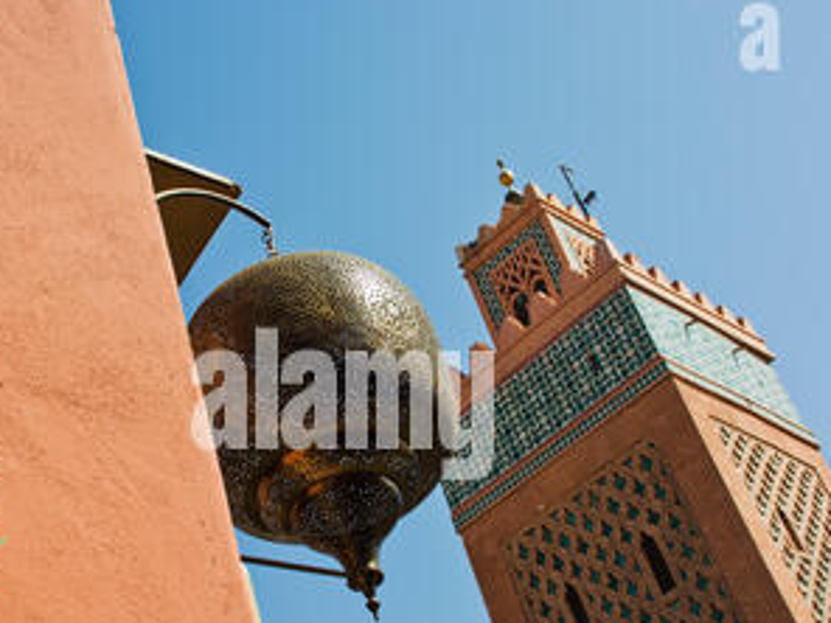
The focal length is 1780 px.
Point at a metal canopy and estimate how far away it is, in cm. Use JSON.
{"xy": [189, 209], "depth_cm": 473.1}
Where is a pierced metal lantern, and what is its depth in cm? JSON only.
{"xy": [343, 470], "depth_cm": 409.3}
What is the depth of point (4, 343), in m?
3.63
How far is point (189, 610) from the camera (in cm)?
356.0
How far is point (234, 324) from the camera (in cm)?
413.4
